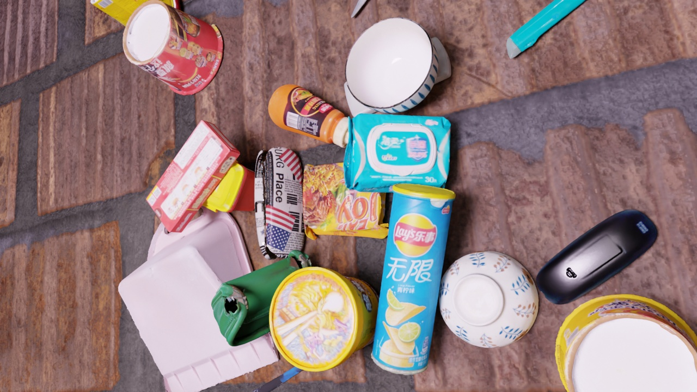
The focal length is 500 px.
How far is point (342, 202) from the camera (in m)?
0.66
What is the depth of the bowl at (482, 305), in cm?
57.0
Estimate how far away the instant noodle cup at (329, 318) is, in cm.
62.3
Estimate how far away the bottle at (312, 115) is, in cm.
71.1
